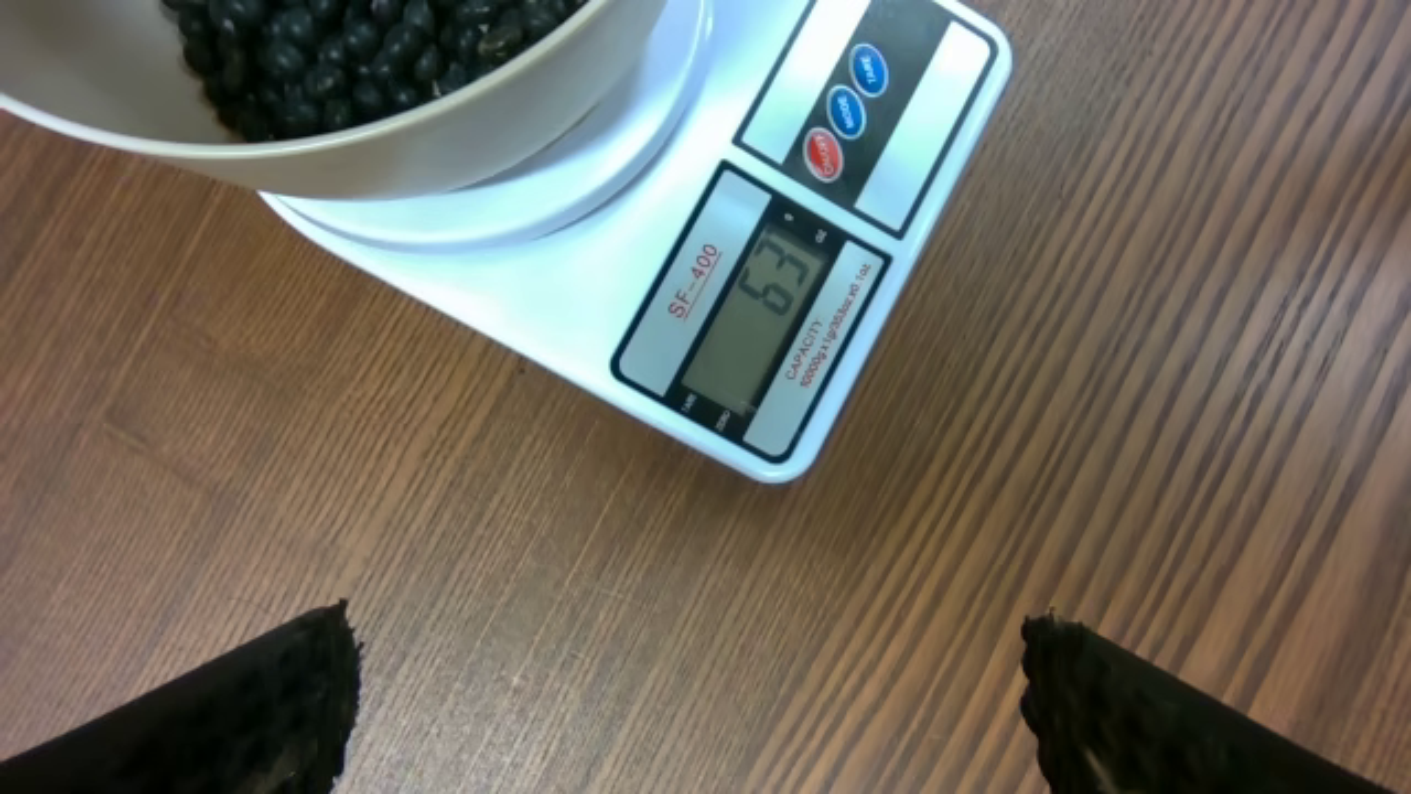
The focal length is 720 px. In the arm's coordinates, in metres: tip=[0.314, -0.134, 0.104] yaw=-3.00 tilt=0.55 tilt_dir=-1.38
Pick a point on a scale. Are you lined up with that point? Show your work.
Scale: at (684, 256)
Going straight down, the gripper lands at: (715, 551)
Error right in the image ≈ -0.009 m
Error up in the image ≈ 0.082 m
Image right, in the arm's axes = (cos(yaw), sin(yaw)) = (cos(-3.00), sin(-3.00)) = (-0.990, -0.141)
Image up, in the arm's axes = (-sin(yaw), cos(yaw)) = (0.141, -0.990)
Move = error right · image right + error up · image up = -0.009 · (-0.990, -0.141) + 0.082 · (0.141, -0.990) = (0.020, -0.080) m
Target = tip + move = (0.314, -0.134) + (0.020, -0.080) = (0.334, -0.214) m
Distance to move = √(0.020² + (-0.080)²) = 0.082 m
Lined up (within 0.02 m)? 0.082 ≥ 0.02, so no
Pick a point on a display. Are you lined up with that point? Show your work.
Display: at (766, 298)
Going straight down, the gripper lands at: (715, 551)
Error right in the image ≈ 0.014 m
Error up in the image ≈ 0.072 m
Image right, in the arm's axes = (cos(yaw), sin(yaw)) = (cos(-3.00), sin(-3.00)) = (-0.990, -0.141)
Image up, in the arm's axes = (-sin(yaw), cos(yaw)) = (0.141, -0.990)
Move = error right · image right + error up · image up = 0.014 · (-0.990, -0.141) + 0.072 · (0.141, -0.990) = (-0.004, -0.073) m
Target = tip + move = (0.314, -0.134) + (-0.004, -0.073) = (0.310, -0.207) m
Distance to move = √((-0.004)² + (-0.073)²) = 0.073 m
Lined up (within 0.02 m)? 0.073 ≥ 0.02, so no
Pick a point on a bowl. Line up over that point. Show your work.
Bowl: at (100, 84)
Going straight down, the gripper lands at: (715, 551)
Error right in the image ≈ -0.126 m
Error up in the image ≈ 0.103 m
Image right, in the arm's axes = (cos(yaw), sin(yaw)) = (cos(-3.00), sin(-3.00)) = (-0.990, -0.141)
Image up, in the arm's axes = (-sin(yaw), cos(yaw)) = (0.141, -0.990)
Move = error right · image right + error up · image up = -0.126 · (-0.990, -0.141) + 0.103 · (0.141, -0.990) = (0.139, -0.084) m
Target = tip + move = (0.314, -0.134) + (0.139, -0.084) = (0.453, -0.218) m
Distance to move = √(0.139² + (-0.084)²) = 0.162 m
Lined up before the move (within 0.02 m)? 0.162 ≥ 0.02, so no
